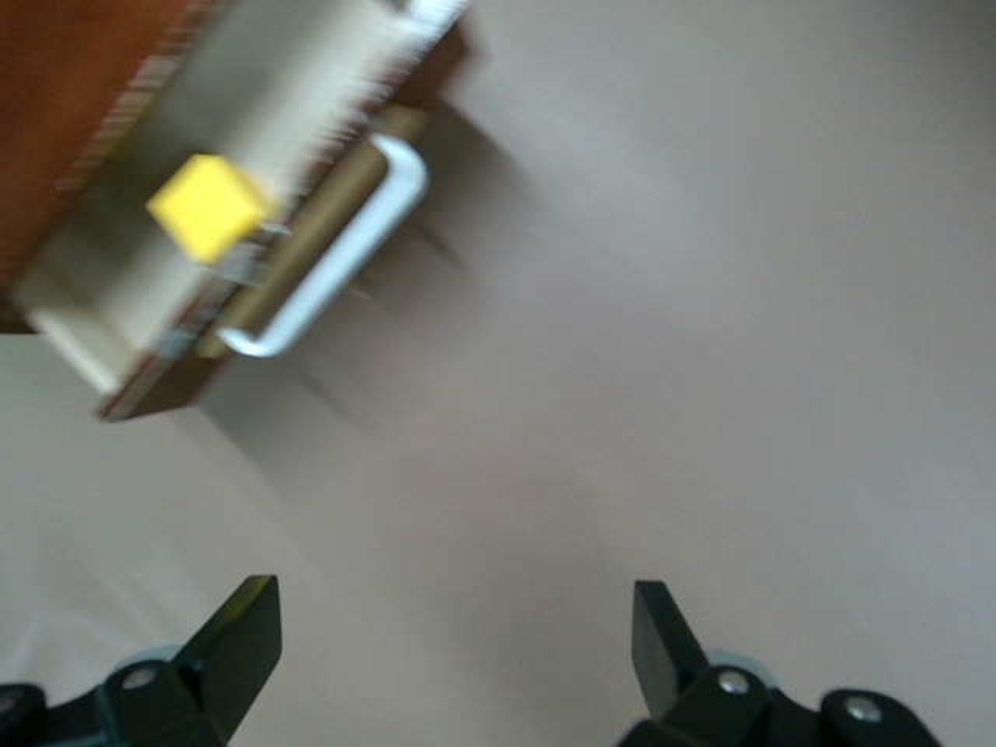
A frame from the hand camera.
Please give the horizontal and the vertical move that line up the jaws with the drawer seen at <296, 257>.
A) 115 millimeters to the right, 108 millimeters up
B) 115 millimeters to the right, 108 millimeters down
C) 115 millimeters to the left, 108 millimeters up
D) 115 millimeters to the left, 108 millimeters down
C) 115 millimeters to the left, 108 millimeters up
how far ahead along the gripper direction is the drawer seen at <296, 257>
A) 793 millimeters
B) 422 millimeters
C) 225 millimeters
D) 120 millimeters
C) 225 millimeters
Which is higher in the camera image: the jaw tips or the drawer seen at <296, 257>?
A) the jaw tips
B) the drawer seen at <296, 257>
B) the drawer seen at <296, 257>
